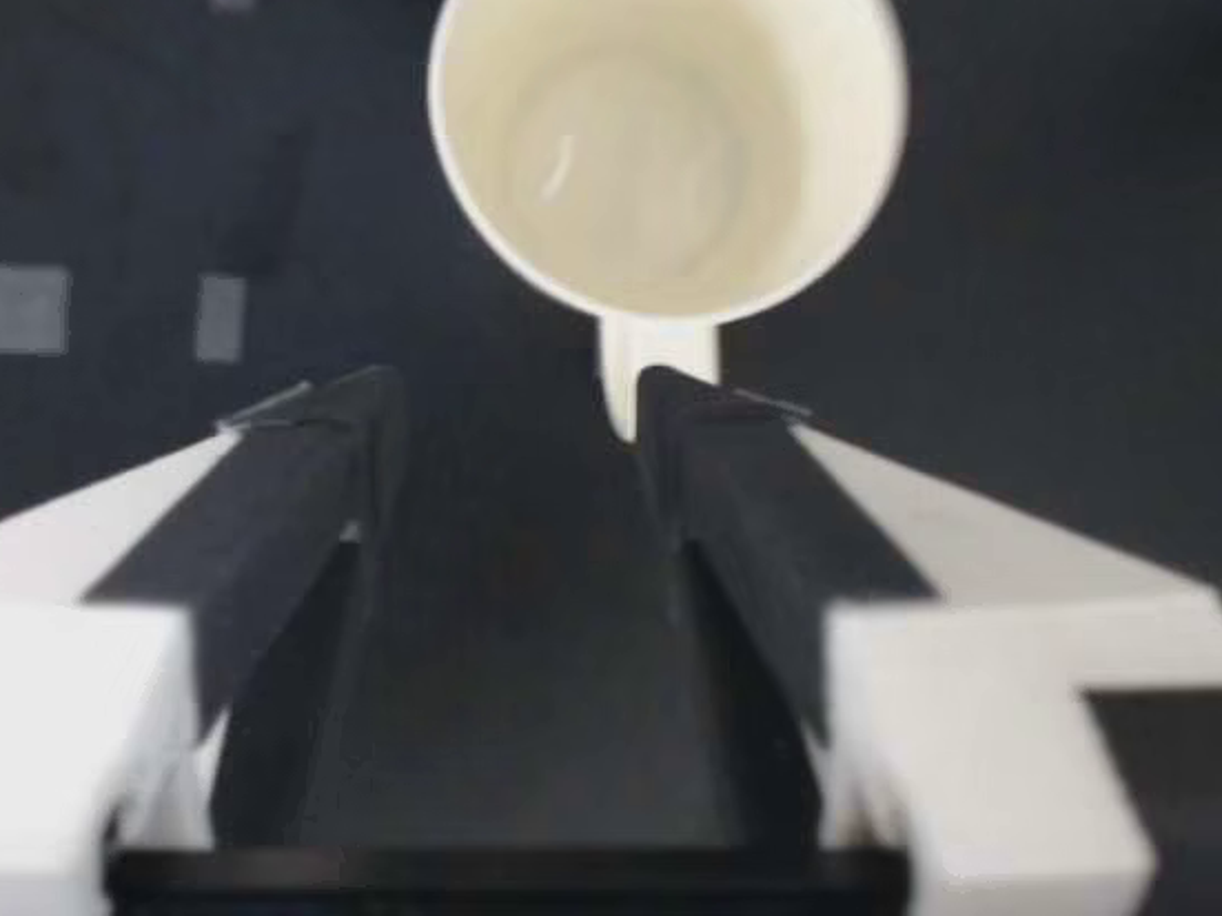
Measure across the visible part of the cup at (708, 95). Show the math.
Actual span ≈ 8.3 cm
Opposite edges: (429, 56), (905, 124)
Span in pixels = √((905 - 429)² + (124 - 56)²) = 481 px
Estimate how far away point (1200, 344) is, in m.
0.331
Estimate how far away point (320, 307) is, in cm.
32.3
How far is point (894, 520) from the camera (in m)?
0.081
